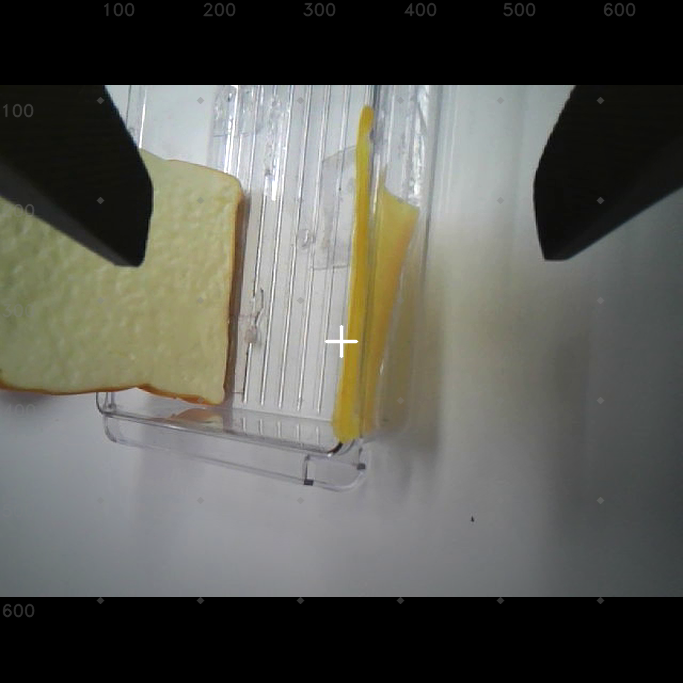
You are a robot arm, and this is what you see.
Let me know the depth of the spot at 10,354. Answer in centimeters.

18.8

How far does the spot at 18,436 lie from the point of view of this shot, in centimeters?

37.3

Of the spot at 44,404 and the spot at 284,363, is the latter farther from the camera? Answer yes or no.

No.

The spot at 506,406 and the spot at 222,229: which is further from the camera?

spot at 222,229

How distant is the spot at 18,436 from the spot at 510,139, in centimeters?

36.5

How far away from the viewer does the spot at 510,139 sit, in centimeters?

18.9

